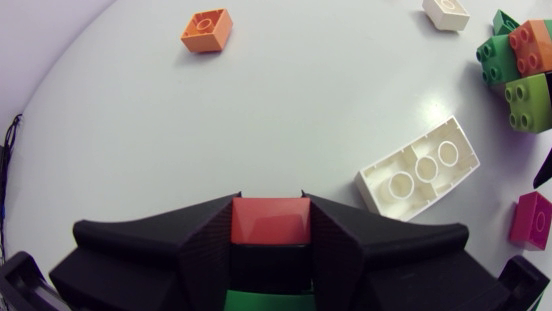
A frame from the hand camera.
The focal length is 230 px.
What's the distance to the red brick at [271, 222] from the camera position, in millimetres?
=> 88 mm
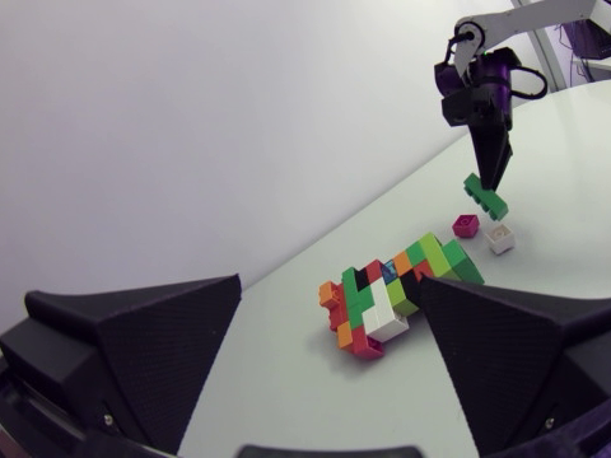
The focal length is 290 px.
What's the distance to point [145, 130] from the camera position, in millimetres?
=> 568 mm
